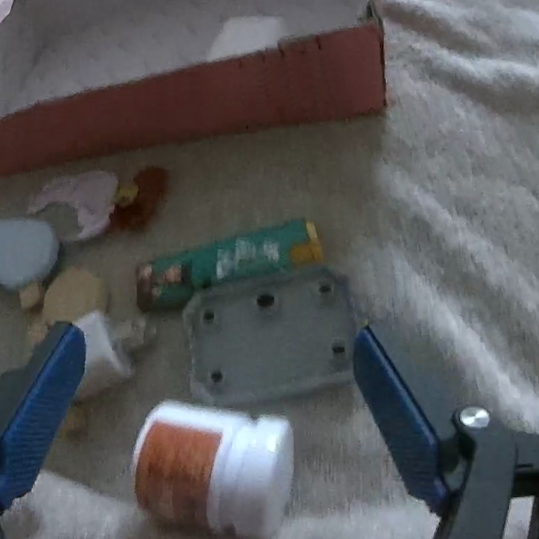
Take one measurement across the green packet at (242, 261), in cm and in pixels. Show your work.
True span ≈ 7.7 cm
Endpoints: (137, 292), (319, 240)
Span in the image = √((319 - 137)² + (292 - 240)²) = 189 px
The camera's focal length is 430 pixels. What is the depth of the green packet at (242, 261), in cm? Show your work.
Distance = focal length × true span / span in the image = 430 × 7.7 / 189 = 17.5 cm
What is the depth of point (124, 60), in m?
0.286
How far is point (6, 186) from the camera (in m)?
0.262
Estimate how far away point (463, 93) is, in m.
0.183
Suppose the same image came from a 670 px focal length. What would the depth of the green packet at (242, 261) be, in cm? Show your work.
Distance = focal length × true span / span in the image = 670 × 7.7 / 189 = 27.3 cm
